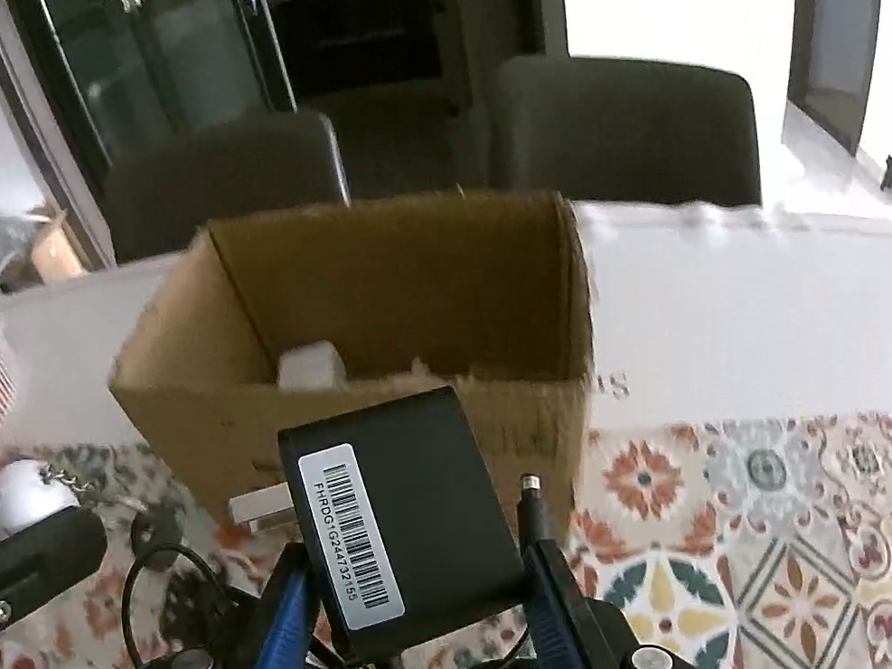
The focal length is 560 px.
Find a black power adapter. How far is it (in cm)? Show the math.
Pixel: (402, 506)
Endpoints: (361, 410), (442, 635)
Size in pixels = sqrt((442 - 361)^2 + (635 - 410)^2) = 239 px
Physical size ≈ 5.0 cm
Depth = focal length * physical size / size in pixels = 560 * 5.0 / 239 = 11.7 cm
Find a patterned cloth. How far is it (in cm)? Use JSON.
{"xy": [863, 551], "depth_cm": 27.4}
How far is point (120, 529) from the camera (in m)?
0.386
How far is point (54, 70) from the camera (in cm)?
118.5
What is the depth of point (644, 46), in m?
1.048
